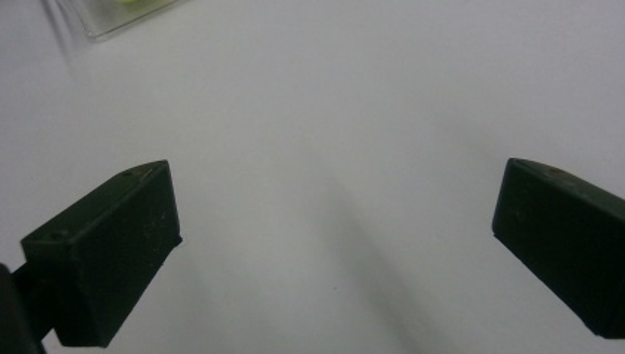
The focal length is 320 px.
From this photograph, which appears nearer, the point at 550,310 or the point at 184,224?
the point at 550,310

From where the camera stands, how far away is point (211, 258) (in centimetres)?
17.6

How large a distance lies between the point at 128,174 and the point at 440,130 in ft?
0.582

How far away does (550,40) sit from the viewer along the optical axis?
0.749 feet

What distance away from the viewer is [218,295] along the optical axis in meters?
0.167

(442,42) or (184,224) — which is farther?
(442,42)

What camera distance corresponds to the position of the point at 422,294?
0.158 meters

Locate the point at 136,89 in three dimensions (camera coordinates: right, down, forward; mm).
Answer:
(-134, -67, 243)

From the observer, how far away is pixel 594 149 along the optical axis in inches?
7.27

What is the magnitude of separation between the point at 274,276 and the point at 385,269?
5.8cm

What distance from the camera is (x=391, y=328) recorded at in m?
0.152

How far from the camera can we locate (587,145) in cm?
18.7

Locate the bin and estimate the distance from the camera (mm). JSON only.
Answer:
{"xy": [111, 19], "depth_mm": 283}

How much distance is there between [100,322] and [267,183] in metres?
0.137

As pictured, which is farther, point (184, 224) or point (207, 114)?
point (207, 114)

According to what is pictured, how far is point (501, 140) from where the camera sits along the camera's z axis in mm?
194

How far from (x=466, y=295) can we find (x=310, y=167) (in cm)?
10.8

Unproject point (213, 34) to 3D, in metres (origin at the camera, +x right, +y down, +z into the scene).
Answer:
(-0.082, -0.118, 0.265)
